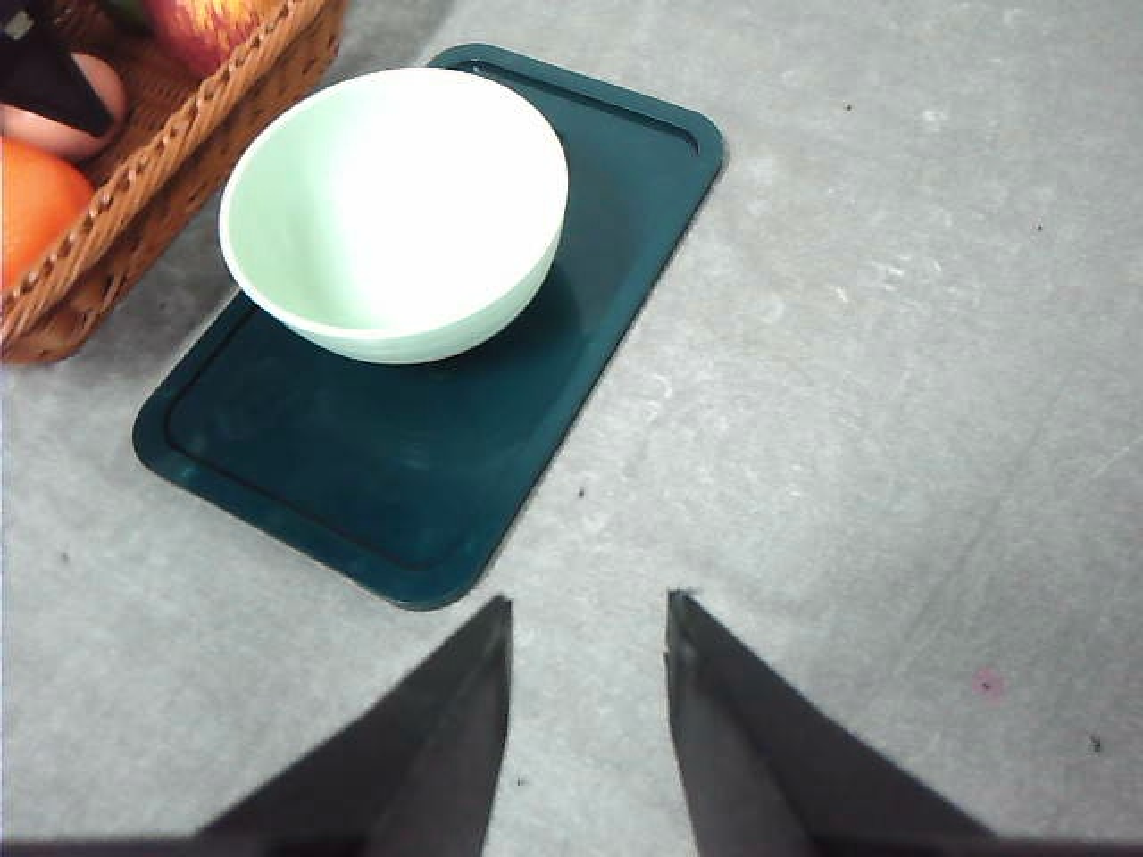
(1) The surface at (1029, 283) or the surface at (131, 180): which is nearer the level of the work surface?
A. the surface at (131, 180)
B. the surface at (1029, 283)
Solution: B. the surface at (1029, 283)
